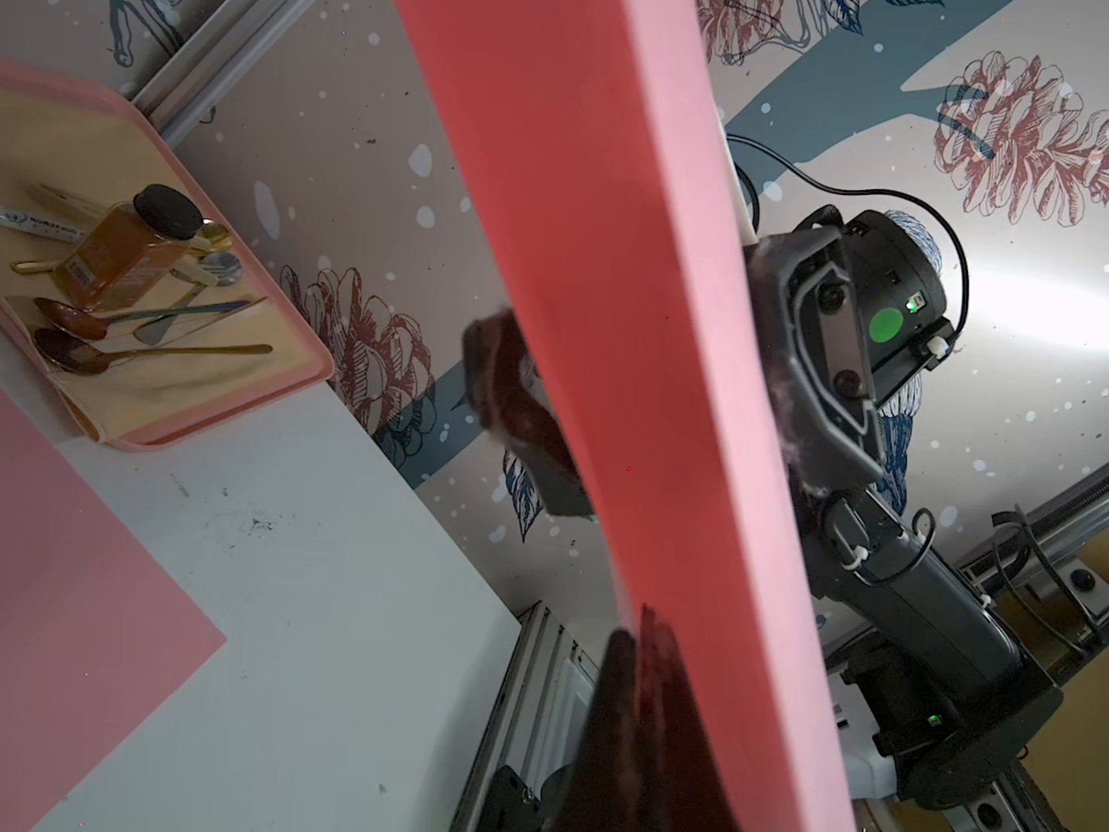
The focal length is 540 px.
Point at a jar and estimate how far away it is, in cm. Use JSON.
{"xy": [133, 247], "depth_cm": 42.1}
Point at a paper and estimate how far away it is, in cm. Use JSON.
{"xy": [37, 635], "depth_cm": 30.7}
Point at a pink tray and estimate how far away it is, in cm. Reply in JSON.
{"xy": [298, 378], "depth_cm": 58.9}
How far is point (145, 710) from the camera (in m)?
0.326
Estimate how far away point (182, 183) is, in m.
0.601
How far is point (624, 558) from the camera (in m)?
0.114
